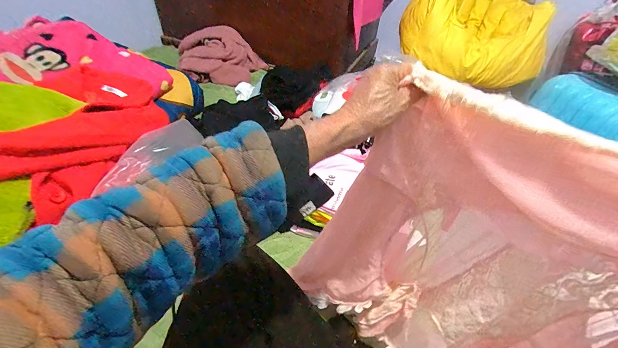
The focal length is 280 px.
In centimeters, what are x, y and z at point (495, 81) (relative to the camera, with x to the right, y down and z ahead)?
(74.1, -37.0, 112.9)

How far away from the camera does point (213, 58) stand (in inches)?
48.65

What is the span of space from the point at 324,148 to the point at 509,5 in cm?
150.5

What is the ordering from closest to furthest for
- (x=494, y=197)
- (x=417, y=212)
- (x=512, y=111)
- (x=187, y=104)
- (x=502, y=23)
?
(x=512, y=111), (x=494, y=197), (x=417, y=212), (x=187, y=104), (x=502, y=23)

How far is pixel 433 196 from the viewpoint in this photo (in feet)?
1.17

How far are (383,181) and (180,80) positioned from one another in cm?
88.1

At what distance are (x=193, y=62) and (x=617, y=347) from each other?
1398 millimetres

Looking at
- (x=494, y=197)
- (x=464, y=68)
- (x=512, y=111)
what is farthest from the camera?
(x=464, y=68)

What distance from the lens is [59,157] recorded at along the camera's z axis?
57.4cm

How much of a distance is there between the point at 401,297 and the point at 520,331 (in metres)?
0.18

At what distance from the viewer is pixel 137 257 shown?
0.19 m

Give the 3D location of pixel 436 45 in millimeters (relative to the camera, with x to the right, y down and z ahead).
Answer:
(480, -484, 1071)

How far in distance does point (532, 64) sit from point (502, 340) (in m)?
1.09

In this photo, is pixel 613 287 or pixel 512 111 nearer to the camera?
pixel 512 111

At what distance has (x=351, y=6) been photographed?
1.06m

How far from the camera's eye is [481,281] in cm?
38.8

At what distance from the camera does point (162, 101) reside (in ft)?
2.98

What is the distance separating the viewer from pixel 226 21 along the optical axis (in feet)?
4.54

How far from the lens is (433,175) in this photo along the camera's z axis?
33.6 cm

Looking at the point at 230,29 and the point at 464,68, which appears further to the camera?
the point at 230,29

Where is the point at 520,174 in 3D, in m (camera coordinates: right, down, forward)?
(0.216, 0.001, 0.290)

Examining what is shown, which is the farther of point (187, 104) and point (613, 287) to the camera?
point (187, 104)

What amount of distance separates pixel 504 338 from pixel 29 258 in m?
0.60
